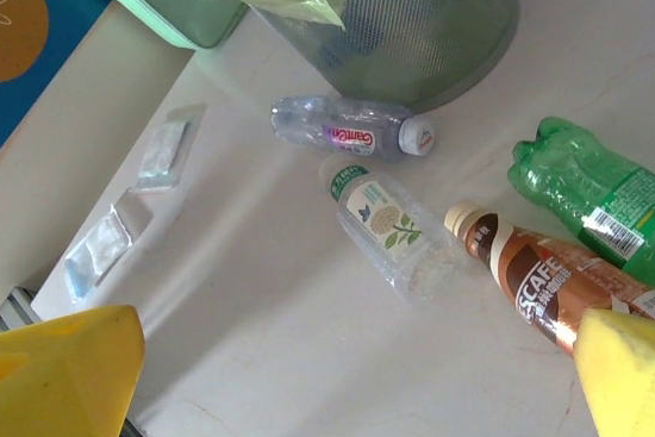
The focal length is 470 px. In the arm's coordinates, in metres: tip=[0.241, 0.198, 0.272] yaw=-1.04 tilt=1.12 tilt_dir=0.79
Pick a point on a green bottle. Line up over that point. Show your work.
Green bottle: pixel (617, 205)
Spot straight below the gripper: (559, 428)
Error right in the picture ≈ 0.065 m
Error up in the picture ≈ 0.109 m
Picture right, in the arm's axes = (cos(yaw), sin(yaw)) = (cos(-1.04), sin(-1.04)) = (0.506, -0.862)
Picture up, in the arm's axes = (-sin(yaw), cos(yaw)) = (0.862, 0.506)
Move = error right * picture right + error up * picture up = 0.065 * (0.506, -0.862) + 0.109 * (0.862, 0.506) = (0.127, -0.001) m
New position = tip + move = (0.241, 0.198) + (0.127, -0.001) = (0.368, 0.197) m
Distance to move = sqrt(0.127^2 + (-0.001)^2) = 0.127 m
Lined up before moving (within 0.02 m)? 0.127 >= 0.02, so no
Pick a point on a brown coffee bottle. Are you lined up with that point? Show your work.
Brown coffee bottle: pixel (557, 282)
Spot straight below the gripper: (559, 428)
Error right in the picture ≈ 0.023 m
Error up in the picture ≈ 0.070 m
Picture right, in the arm's axes = (cos(yaw), sin(yaw)) = (cos(-1.04), sin(-1.04)) = (0.506, -0.862)
Picture up, in the arm's axes = (-sin(yaw), cos(yaw)) = (0.862, 0.506)
Move = error right * picture right + error up * picture up = 0.023 * (0.506, -0.862) + 0.070 * (0.862, 0.506) = (0.072, 0.016) m
New position = tip + move = (0.241, 0.198) + (0.072, 0.016) = (0.313, 0.214) m
Distance to move = sqrt(0.072^2 + 0.016^2) = 0.074 m
Lined up (within 0.02 m)? 0.074 >= 0.02, so no
